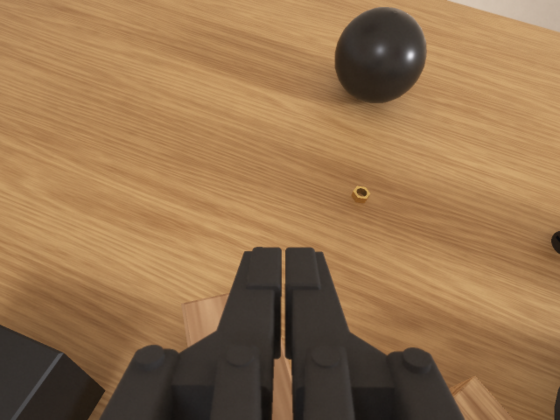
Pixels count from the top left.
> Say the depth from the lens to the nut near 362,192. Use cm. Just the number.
23.8
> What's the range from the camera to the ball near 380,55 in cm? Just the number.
25.1
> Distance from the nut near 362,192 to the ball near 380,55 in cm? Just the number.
9.4
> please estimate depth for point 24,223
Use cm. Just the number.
19.8
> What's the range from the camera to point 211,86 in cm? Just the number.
29.0
